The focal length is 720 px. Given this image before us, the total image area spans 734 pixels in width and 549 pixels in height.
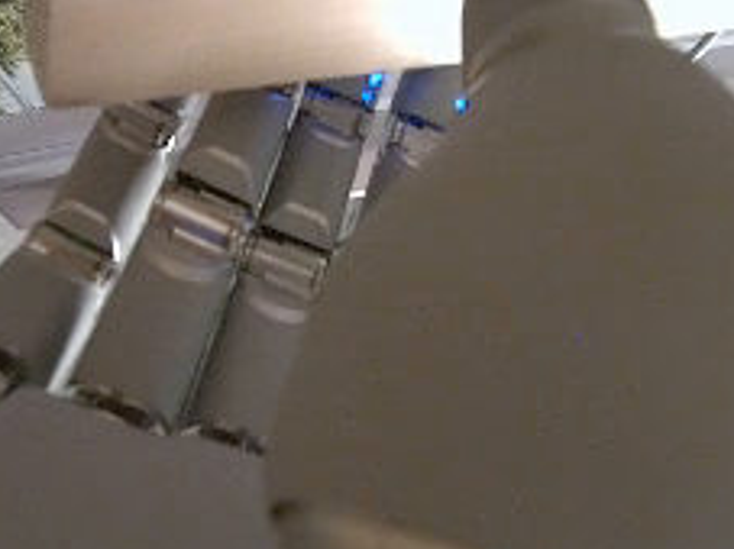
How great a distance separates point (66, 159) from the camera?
0.81 m

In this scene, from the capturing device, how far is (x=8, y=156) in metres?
0.79

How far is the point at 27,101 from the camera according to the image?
28.26 inches

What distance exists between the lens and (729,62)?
78.3 centimetres
